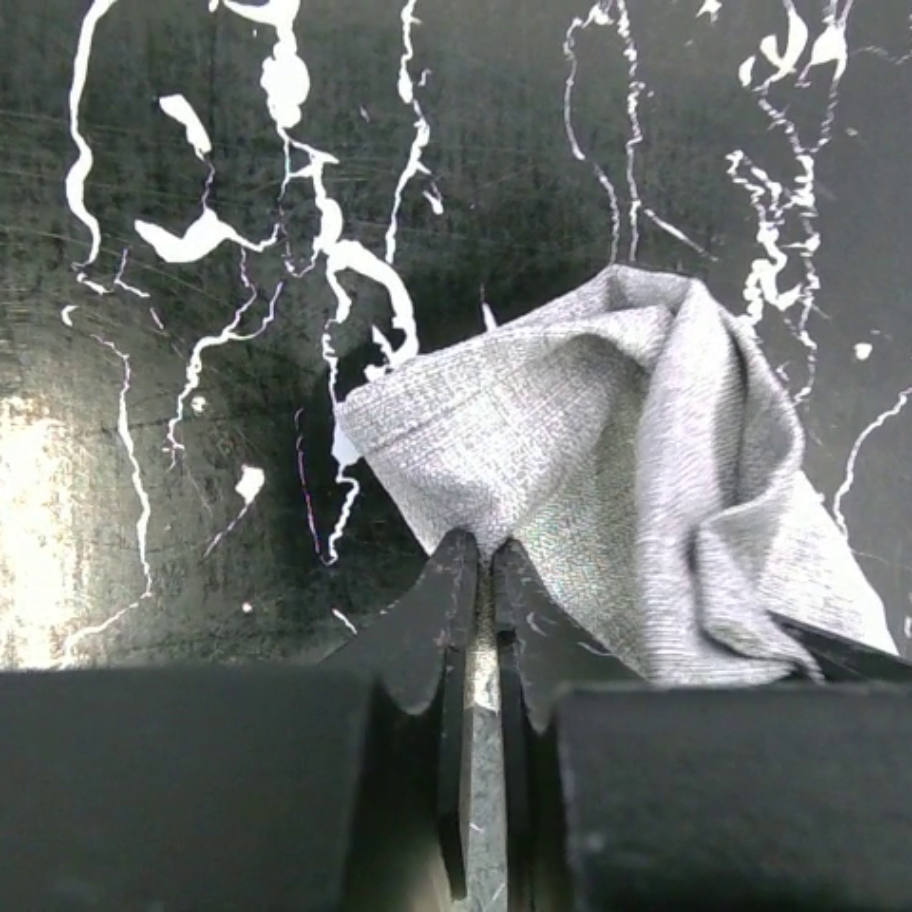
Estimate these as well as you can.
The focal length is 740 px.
Q: How far away from the viewer does the cloth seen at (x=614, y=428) sit? Use mm.
A: 143 millimetres.
Q: In which direction and by how much should the end effector translate sideways to align with the cloth? Use mm.
A: 24 millimetres right.
